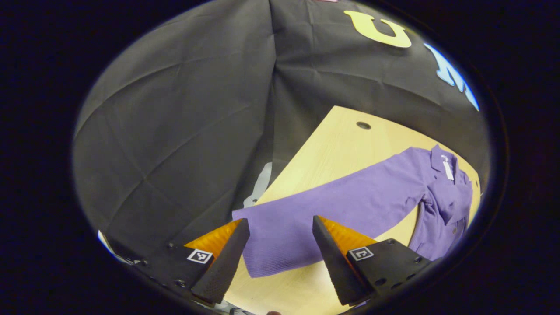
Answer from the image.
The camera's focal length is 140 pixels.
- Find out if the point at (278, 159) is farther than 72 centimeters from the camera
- Yes
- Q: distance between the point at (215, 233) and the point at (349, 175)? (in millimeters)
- 259 millimeters
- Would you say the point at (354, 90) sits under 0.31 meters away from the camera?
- No
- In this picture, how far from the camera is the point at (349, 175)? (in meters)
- 0.257 meters
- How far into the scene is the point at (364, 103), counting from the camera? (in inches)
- 22.4 inches
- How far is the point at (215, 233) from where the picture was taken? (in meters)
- 0.103 meters
